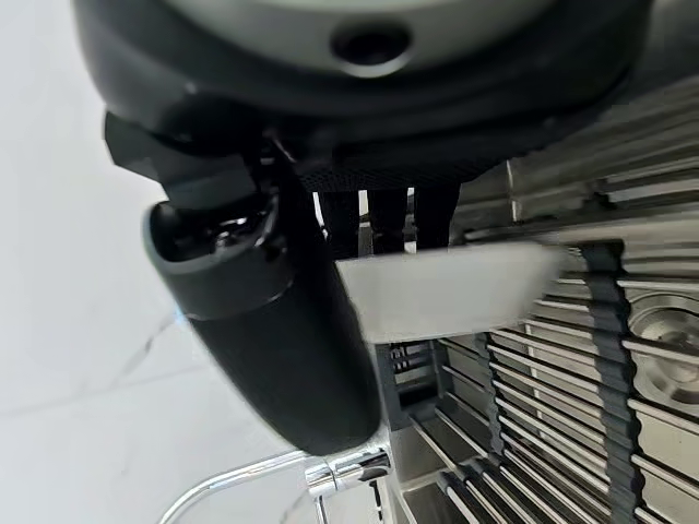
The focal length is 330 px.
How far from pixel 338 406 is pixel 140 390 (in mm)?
525

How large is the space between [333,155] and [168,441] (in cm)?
57.6

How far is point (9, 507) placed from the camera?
0.45 meters

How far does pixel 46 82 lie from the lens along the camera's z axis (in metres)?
0.43

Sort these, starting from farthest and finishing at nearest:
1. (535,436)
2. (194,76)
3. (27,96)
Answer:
1. (27,96)
2. (535,436)
3. (194,76)

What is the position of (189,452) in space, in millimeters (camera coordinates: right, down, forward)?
(-240, 274, 503)

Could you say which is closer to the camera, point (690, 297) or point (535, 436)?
point (690, 297)

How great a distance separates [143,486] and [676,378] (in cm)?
63.5

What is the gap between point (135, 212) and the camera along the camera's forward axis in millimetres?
461

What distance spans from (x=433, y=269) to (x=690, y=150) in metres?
0.10

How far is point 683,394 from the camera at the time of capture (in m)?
0.13

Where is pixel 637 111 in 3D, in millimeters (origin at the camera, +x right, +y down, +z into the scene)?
(106, -59, 119)

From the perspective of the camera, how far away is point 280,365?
6.9cm

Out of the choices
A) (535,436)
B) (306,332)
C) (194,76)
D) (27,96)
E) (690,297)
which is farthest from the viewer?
(27,96)

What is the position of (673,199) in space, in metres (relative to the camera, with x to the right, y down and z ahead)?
(0.119, -0.027, 0.119)

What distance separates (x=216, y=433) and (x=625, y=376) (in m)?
0.53

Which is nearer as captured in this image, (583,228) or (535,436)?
(583,228)

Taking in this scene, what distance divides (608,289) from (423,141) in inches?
5.53

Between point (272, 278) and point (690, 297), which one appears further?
point (690, 297)

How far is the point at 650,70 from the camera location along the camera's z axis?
0.06 meters

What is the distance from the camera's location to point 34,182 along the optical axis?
1.432 feet

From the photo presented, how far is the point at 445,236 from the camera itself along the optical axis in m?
0.14

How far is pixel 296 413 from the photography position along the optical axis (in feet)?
0.24
